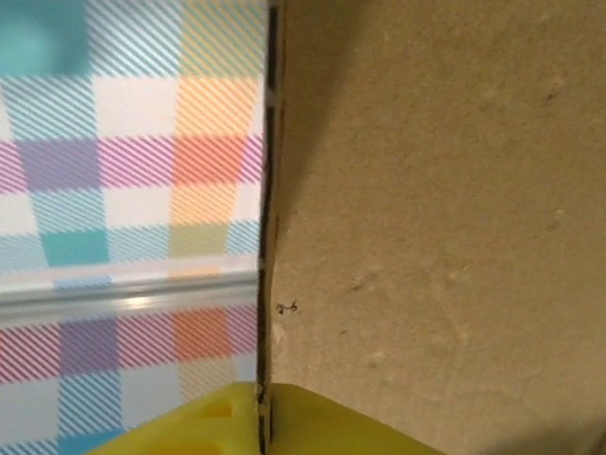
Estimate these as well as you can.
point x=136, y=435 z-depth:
72 millimeters.
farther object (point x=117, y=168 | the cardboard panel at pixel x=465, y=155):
Point x=117, y=168.
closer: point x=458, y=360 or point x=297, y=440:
Point x=297, y=440.
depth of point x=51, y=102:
528 millimeters.
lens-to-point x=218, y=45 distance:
524 millimeters.
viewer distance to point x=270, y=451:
69 millimeters.
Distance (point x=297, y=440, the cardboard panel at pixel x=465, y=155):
59 millimeters.
